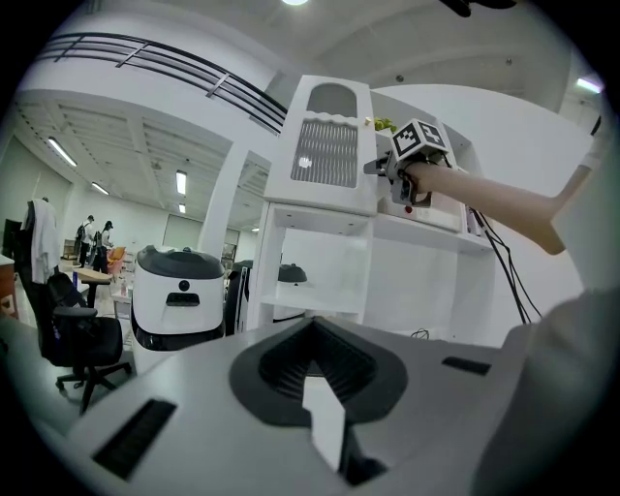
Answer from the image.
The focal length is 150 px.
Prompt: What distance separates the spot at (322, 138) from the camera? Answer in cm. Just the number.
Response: 38.3

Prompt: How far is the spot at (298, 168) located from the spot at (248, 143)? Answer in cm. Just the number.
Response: 168.9

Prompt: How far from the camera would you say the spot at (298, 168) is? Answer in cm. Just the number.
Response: 36.8

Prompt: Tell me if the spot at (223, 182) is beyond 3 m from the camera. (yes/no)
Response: No.

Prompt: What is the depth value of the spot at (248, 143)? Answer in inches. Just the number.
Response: 58.2

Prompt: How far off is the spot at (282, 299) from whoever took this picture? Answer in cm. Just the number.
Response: 35.2

